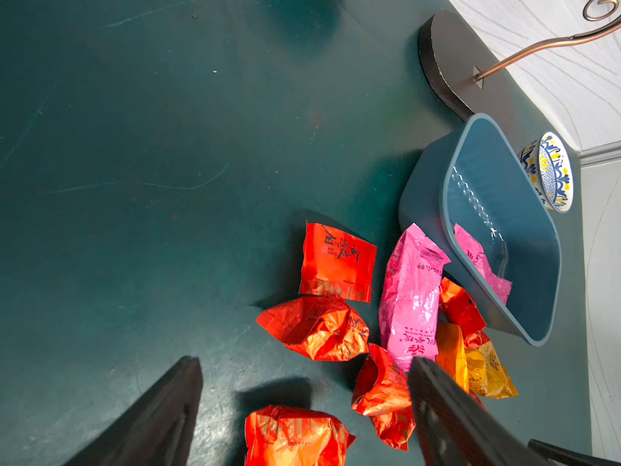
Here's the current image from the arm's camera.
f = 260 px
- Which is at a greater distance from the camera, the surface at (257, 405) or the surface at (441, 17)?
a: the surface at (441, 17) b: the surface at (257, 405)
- a
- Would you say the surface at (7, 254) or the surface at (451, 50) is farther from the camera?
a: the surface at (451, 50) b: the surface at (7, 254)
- a
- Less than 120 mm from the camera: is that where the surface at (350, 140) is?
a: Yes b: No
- b
